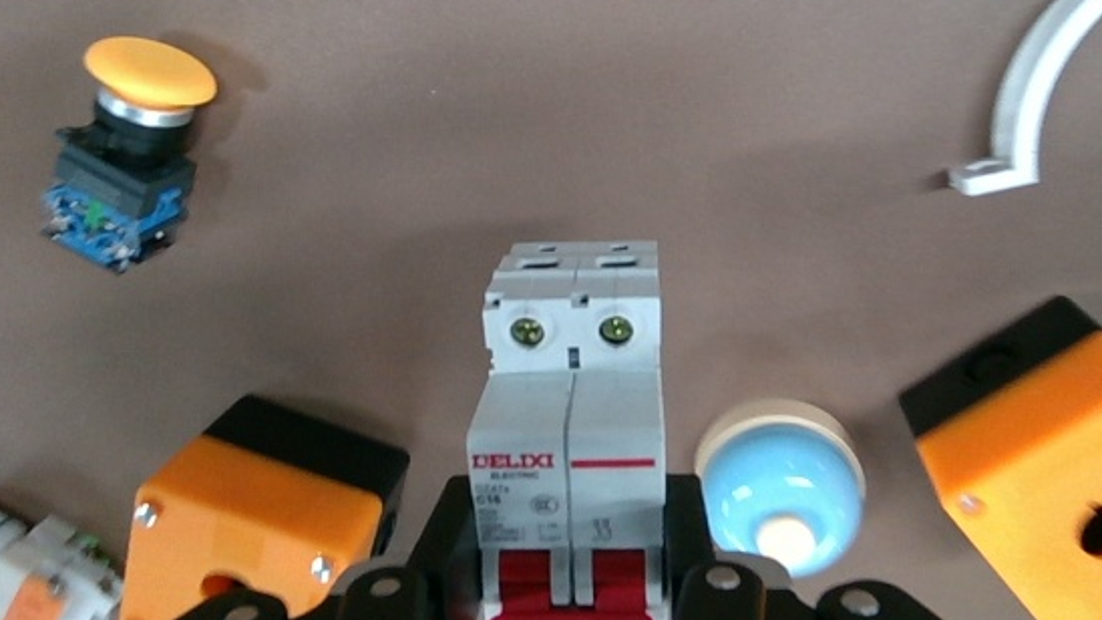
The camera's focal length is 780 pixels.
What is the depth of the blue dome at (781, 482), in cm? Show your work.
True span ≈ 6.2 cm
Edge pixels: (761, 401), (806, 576)
Span in pixels = √((806 − 761)² + (576 − 401)²) = 181 px
Depth = focal length × true span ÷ span in pixels = 780 × 6.2 ÷ 181 = 26.7 cm
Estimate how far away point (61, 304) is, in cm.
31.9
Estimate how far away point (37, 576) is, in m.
0.339
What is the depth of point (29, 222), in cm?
30.9
